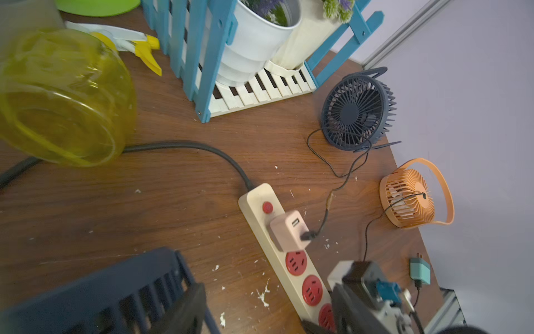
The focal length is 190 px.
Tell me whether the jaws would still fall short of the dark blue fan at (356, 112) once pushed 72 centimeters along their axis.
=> No.
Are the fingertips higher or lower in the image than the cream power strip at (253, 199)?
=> The fingertips are lower in the image.
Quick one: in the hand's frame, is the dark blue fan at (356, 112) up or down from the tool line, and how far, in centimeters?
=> For the arm to point straight at the dark blue fan at (356, 112), its up/down shift in the gripper's own frame is 3.5 centimeters up.
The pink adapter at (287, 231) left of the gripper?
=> No.
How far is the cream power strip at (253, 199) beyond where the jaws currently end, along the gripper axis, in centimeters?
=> I'd say 15.3 centimeters.
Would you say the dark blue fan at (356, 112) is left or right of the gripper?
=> Should be right.
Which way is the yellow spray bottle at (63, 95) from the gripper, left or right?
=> The answer is left.
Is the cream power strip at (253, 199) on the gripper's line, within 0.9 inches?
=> No.
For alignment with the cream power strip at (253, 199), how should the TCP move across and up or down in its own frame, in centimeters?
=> Go 1.8 centimeters to the left and 4.9 centimeters down.
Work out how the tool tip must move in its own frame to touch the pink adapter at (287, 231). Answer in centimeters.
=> The hand-frame displacement from the fingertips to the pink adapter at (287, 231) is 2.4 centimeters to the right, 6.7 centimeters down and 11.5 centimeters forward.
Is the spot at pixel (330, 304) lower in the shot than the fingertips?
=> Yes.
